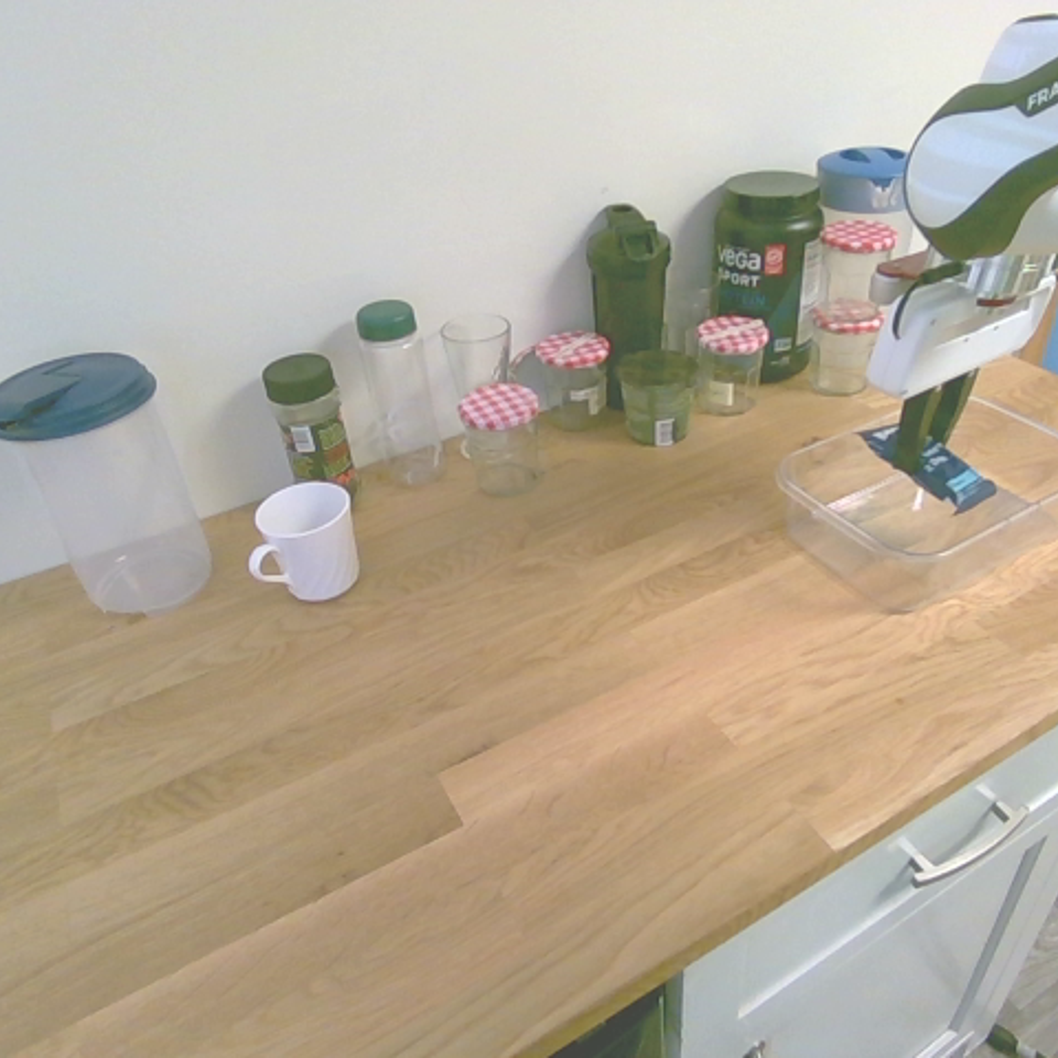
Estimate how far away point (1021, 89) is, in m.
0.470
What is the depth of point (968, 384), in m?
0.739
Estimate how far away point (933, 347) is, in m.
0.654
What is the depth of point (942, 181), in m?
0.517
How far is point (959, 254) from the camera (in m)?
0.538
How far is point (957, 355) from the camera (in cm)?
68.5
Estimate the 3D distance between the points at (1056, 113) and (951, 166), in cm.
6.5
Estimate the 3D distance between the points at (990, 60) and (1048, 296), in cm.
21.3
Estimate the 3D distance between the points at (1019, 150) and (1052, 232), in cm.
7.1
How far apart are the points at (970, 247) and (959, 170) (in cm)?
4.6
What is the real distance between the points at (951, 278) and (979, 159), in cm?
16.0
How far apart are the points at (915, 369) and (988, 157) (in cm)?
18.7
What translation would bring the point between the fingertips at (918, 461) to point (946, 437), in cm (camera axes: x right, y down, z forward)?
1.9, -2.0, -1.5
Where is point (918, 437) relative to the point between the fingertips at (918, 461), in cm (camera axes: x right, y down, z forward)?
-1.6, -1.8, -3.8
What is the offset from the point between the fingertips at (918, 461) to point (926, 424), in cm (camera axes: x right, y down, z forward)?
-1.4, -2.7, -5.2
